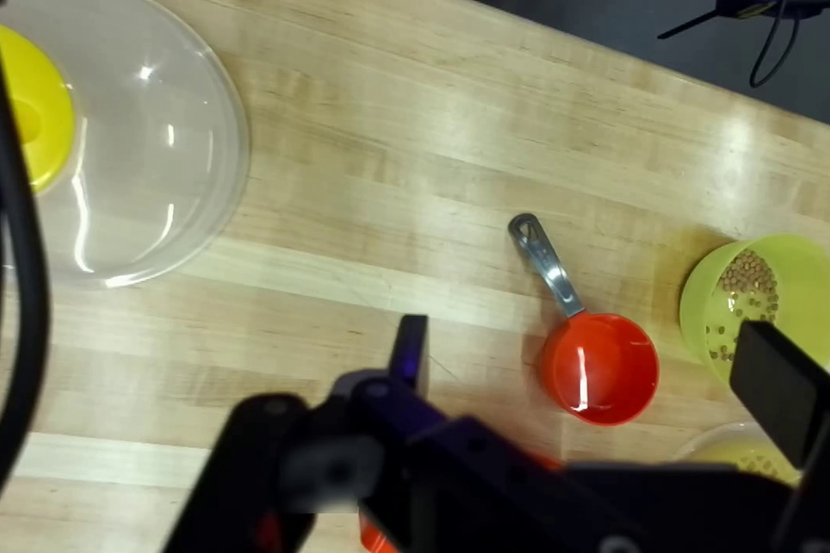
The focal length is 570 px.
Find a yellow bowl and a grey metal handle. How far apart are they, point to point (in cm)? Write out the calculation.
Yellow bowl: at (807, 273), depth ≈ 42.3 cm
Grey metal handle: at (527, 231), depth ≈ 38.8 cm
Difference in the image plane ≈ 21.2 cm
Depth difference = 42.3 - 38.8 = 3.5 cm
Total distance = sqrt(difference in the image plane^2 + depth difference^2) = sqrt(21.2^2 + 3.5^2) = 21.5 cm
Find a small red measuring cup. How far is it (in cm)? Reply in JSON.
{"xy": [599, 362], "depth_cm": 40.8}
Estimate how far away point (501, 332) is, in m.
0.395
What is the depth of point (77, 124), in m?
0.306
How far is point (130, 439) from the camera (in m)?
0.335
